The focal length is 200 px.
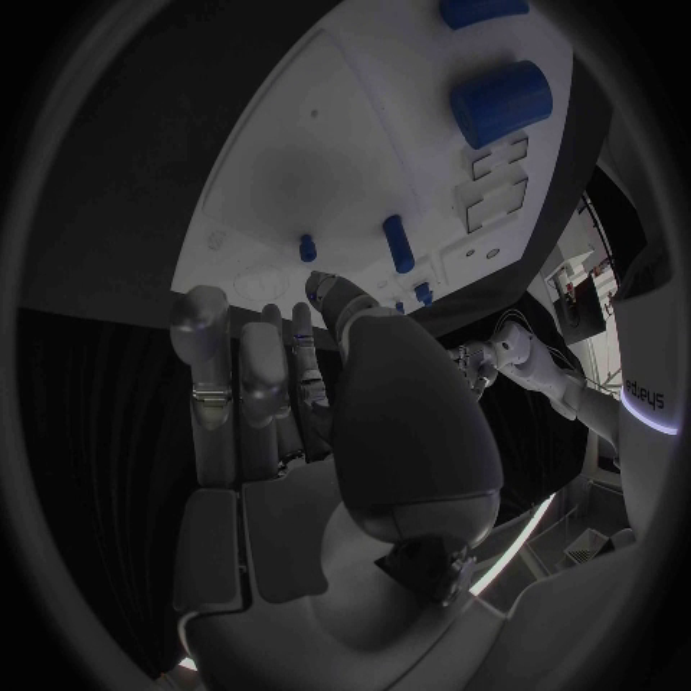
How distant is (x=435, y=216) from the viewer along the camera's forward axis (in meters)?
0.16

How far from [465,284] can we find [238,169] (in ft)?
1.20

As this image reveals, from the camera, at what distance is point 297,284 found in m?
0.22

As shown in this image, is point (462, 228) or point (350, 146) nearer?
point (350, 146)

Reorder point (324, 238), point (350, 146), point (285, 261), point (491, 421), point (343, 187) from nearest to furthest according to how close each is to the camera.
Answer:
point (350, 146)
point (343, 187)
point (324, 238)
point (285, 261)
point (491, 421)

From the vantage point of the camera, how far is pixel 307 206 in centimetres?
11.9

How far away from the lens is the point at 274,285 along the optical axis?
0.21m

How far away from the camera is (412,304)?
354 millimetres

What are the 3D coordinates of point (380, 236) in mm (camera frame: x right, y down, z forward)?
(36, -79, 163)

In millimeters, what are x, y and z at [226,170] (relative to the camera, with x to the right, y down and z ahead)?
(-62, -76, 78)

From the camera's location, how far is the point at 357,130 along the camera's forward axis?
0.08 meters

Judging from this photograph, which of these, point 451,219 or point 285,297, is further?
point 285,297

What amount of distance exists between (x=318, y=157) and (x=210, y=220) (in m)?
0.09

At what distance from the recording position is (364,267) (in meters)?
0.20

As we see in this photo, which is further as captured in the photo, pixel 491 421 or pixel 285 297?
pixel 491 421

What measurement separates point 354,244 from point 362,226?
0.02 meters

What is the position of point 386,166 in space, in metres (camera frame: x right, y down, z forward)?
(0.030, -0.094, 0.104)

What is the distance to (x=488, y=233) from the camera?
18.2 centimetres

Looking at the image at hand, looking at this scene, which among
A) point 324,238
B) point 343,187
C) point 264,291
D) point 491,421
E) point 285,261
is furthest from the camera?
point 491,421

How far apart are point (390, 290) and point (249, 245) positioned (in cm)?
20.2

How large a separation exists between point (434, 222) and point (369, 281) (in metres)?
0.10

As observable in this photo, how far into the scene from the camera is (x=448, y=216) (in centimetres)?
16.3

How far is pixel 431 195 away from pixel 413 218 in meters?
0.02
